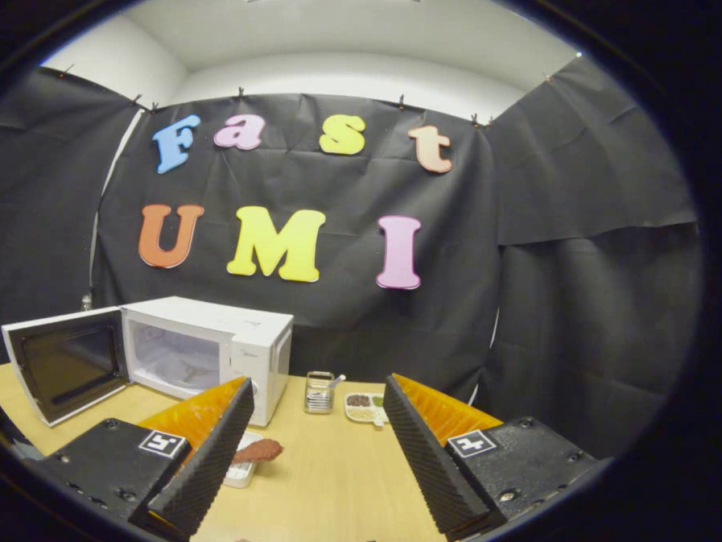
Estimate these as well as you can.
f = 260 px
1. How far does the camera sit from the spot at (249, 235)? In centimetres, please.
90.1 cm
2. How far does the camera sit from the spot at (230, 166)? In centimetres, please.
89.3 cm
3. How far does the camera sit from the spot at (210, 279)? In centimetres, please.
85.5 cm
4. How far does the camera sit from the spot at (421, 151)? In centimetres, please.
100.6 cm
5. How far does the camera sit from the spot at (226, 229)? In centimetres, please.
87.8 cm
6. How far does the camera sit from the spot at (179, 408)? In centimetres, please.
8.0 cm
